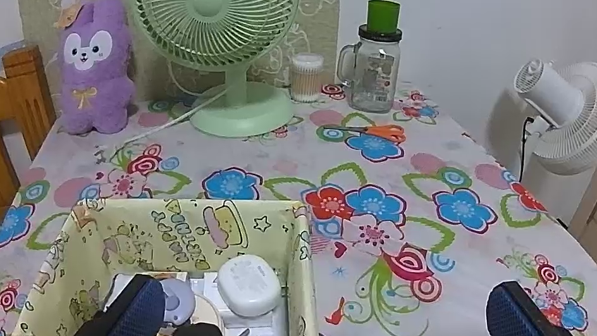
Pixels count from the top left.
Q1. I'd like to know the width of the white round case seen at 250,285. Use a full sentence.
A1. A gripper closing on the white round case seen at 250,285 needs an opening of about 1.8 in.

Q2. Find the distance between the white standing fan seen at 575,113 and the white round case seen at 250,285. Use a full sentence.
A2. The distance separating the white standing fan seen at 575,113 and the white round case seen at 250,285 is roughly 31.7 in.

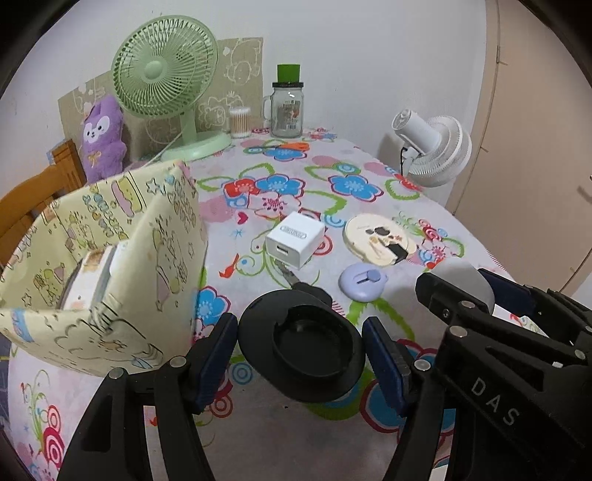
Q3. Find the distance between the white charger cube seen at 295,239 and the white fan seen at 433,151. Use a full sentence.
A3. The distance separating the white charger cube seen at 295,239 and the white fan seen at 433,151 is roughly 26.7 in.

